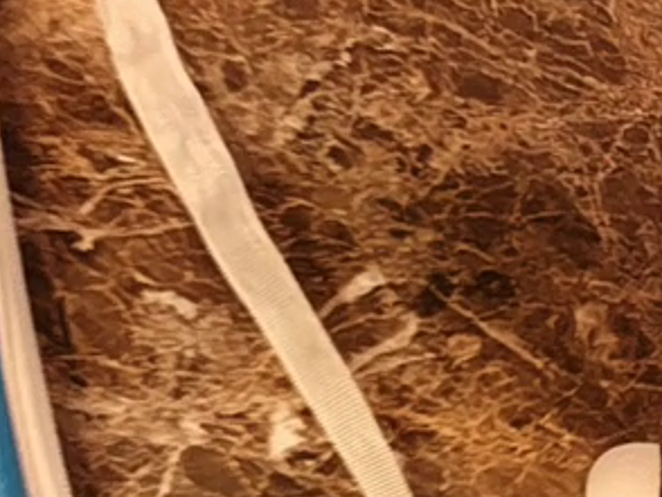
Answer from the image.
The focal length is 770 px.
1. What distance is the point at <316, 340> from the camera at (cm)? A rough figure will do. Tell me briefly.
Somewhere near 20 centimetres.
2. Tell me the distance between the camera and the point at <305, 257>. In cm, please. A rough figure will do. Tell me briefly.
Around 21 centimetres.
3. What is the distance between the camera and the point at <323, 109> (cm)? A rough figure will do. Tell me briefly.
Close to 22 centimetres.
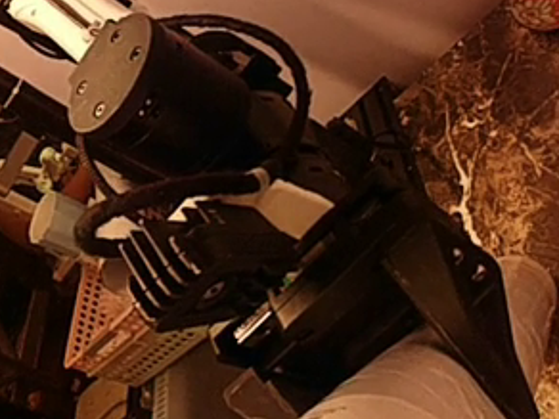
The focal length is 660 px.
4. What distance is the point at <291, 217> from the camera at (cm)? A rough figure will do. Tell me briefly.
Somewhere near 23 centimetres.
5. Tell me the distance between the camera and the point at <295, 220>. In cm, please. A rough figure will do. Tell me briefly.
Around 24 centimetres.
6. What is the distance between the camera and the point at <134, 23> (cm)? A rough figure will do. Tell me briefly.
Close to 26 centimetres.
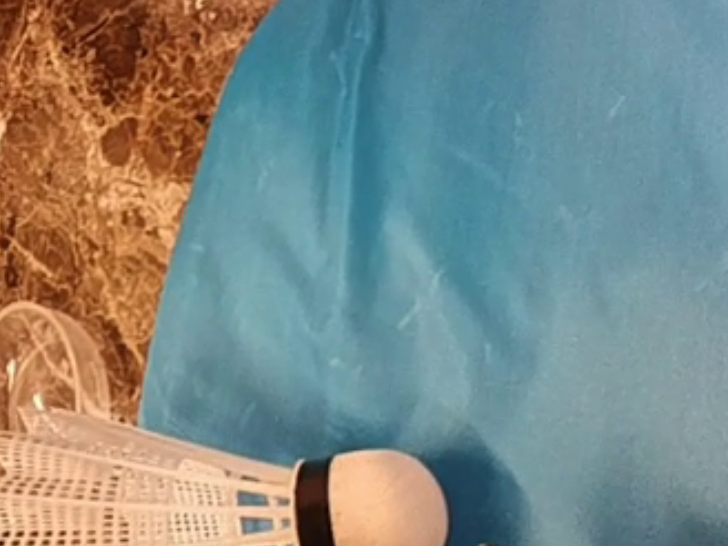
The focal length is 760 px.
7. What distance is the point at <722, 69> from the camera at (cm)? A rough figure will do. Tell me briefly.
Somewhere near 12 centimetres.
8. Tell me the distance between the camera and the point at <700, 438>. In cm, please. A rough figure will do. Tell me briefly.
Around 11 centimetres.
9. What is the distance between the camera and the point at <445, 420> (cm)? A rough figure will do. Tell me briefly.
Close to 14 centimetres.
